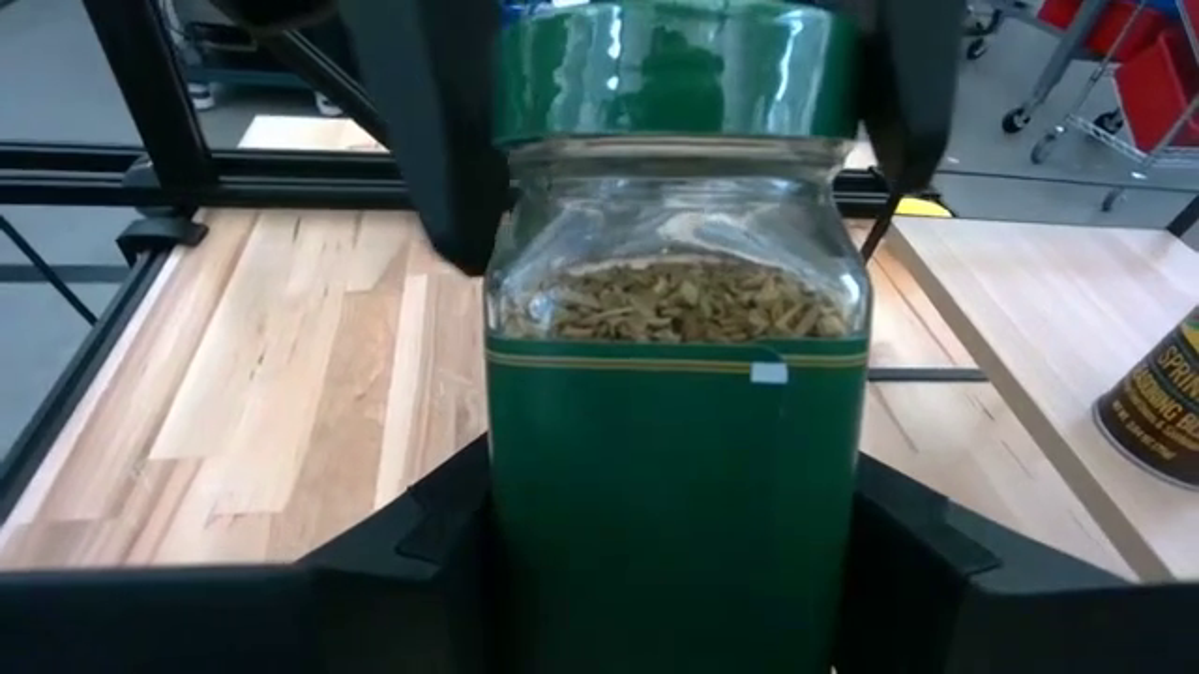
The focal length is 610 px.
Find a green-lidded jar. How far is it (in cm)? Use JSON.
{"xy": [679, 356], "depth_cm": 6.5}
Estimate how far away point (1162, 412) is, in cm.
22.4
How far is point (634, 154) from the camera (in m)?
0.07
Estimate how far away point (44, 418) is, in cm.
36.1
